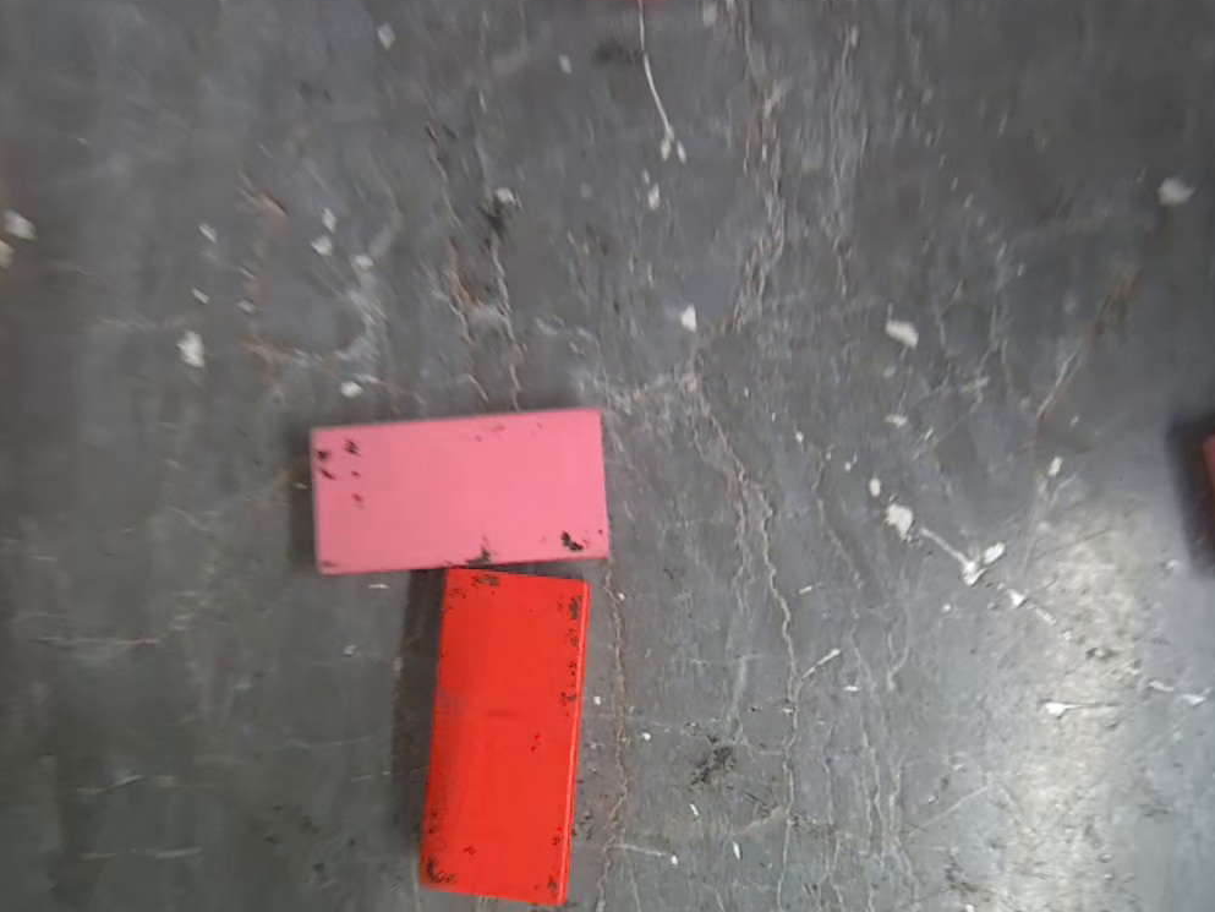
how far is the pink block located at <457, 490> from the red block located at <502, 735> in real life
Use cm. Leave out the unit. 4.6
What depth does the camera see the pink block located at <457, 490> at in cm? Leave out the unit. 16.5
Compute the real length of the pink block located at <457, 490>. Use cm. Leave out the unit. 5.9
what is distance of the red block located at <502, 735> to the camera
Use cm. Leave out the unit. 16.2
